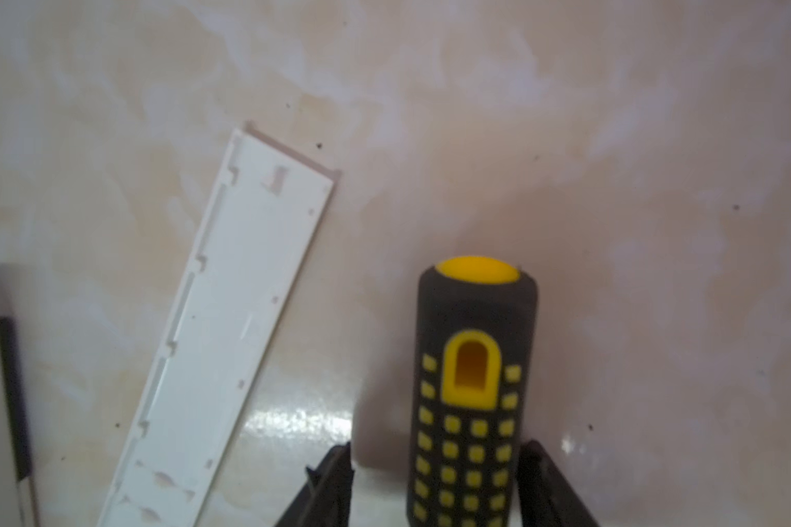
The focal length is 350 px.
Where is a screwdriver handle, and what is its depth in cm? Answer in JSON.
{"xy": [473, 412], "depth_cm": 7.0}
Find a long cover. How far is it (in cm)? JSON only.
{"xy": [221, 358], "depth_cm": 10.0}
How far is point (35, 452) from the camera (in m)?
0.114
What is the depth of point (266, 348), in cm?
10.0
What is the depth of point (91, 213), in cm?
10.1
